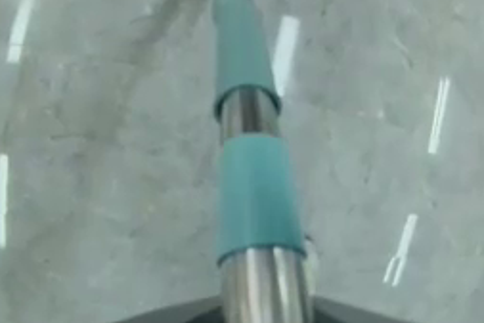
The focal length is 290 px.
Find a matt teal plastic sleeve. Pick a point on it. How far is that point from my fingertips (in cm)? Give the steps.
Where the fingertips would meet: pixel (273, 292), depth: about 11.0 cm
Matt teal plastic sleeve: pixel (261, 193), depth: about 8.9 cm
Forward = object depth - fingertip depth = 8.9 - 11.0 = -2.1 cm
Right of the fingertips: about -0.6 cm
Down from the fingertips: about -4.3 cm
Straight-line distance = sqrt(forward^2 + right^2 + down^2) = sqrt((-2.1)^2 + (-0.6)^2 + (-4.3)^2) = 4.8 cm
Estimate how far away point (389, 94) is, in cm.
70.4
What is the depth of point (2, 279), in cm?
54.4
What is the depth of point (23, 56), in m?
0.489
